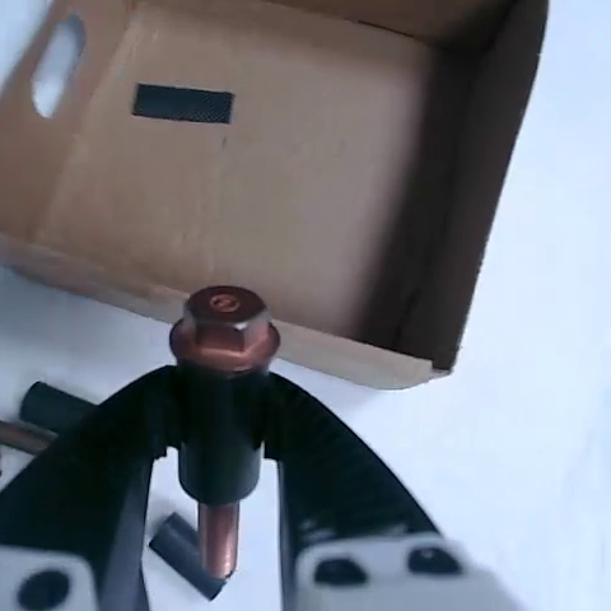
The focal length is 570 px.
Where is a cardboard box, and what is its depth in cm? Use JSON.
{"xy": [243, 191], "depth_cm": 27.7}
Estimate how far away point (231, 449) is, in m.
0.129
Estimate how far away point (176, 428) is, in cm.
12.8
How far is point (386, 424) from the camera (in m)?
0.255
